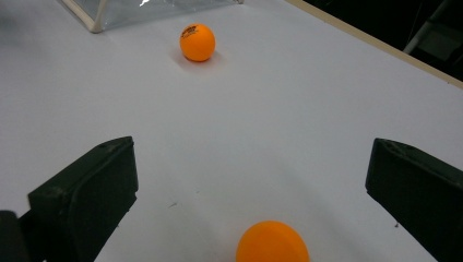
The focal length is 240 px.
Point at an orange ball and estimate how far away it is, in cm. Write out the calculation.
Pixel: (197, 37)
Endpoints: (197, 23), (197, 60)
Span in pixels = 60 − 23 = 37 px
Physical span ≈ 3.8 cm
Distance from the camera = focal length × physical span ÷ span in pixels = 240 × 3.8 ÷ 37 = 24.6 cm
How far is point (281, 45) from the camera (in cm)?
33.0
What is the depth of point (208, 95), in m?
0.24
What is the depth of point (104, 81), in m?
0.23
